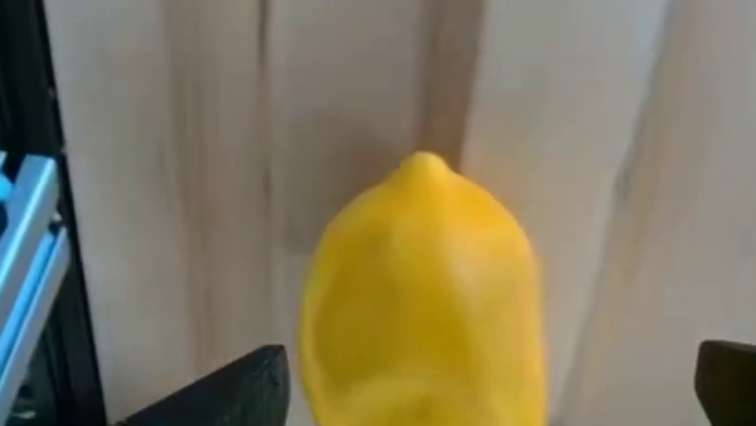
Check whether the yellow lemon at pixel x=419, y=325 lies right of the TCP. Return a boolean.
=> False
